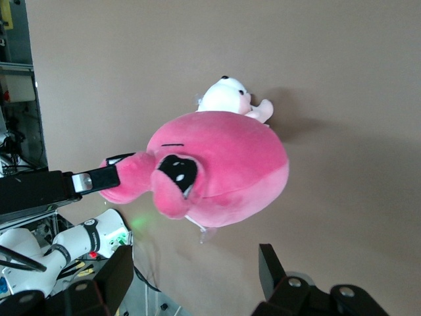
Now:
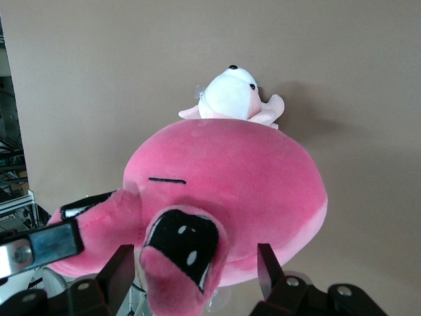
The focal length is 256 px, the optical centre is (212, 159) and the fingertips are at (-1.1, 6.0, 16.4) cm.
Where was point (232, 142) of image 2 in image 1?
[216, 122]
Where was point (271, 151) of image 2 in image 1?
[243, 128]
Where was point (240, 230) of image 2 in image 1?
[215, 174]
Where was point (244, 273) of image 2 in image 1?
[220, 208]
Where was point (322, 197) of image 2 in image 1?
[282, 162]
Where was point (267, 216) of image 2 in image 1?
[234, 166]
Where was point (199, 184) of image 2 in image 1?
[192, 145]
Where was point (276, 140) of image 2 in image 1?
[249, 123]
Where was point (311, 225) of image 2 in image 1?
[270, 180]
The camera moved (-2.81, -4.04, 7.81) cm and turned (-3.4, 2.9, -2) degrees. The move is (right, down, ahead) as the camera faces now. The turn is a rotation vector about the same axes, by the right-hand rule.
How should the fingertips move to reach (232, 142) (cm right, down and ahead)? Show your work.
In image 1: (216, 122)
Lens distortion: small
Without the rotation = (216, 122) rotated by (3.4, -2.9, 2) degrees = (205, 106)
Shift in y = 106 − 142 = -36 px
Pixels from centre = 106 − 159 = -53 px
Depth = (focal length × move down − pixels from centre × move ahead) / shift = (256 × (-4.04) − (-53) × 7.81) / (-36) = (-1034.24 − (-413.93)) / (-36) = -620.31 / (-36) = 17.2 cm
Right of the camera = (x − centre x) × depth / focal length = (232 − 212) × 17.2 / 256 = 1.3 cm
Down from the camera = (y − centre y) × depth / focal length = (142 − 159) × 17.2 / 256 = -1.1 cm
Offset = (right, down, depth) − fingertips = (1.3, -1.1, 17.2) − (-1.1, 6.0, 16.4) = (2.4, -7.1, 0.8) cm
Would closing now pinch that exact spot? no
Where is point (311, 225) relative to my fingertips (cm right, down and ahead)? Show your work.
In image 1: (270, 180)
Lens distortion: small
Without the rotation = (270, 180) rotated by (3.4, -2.9, 2) degrees = (256, 166)
Shift in y = 166 − 225 = -59 px
Pixels from centre = 166 − 159 = 7 px
Depth = (focal length × move down − pixels from centre × move ahead) / shift = (256 × (-4.04) − 7 × 7.81) / (-59) = (-1034.24 − 54.67) / (-59) = -1088.91 / (-59) = 18.5 cm
Right of the camera = (x − centre x) × depth / focal length = (311 − 212) × 18.5 / 256 = 7.2 cm
Down from the camera = (y − centre y) × depth / focal length = (225 − 159) × 18.5 / 256 = 4.8 cm
Offset = (right, down, depth) − fingertips = (7.2, 4.8, 18.5) − (-1.1, 6.0, 16.4) = (8.3, -1.2, 2.1) cm
Would closing now pinch that exact spot? no
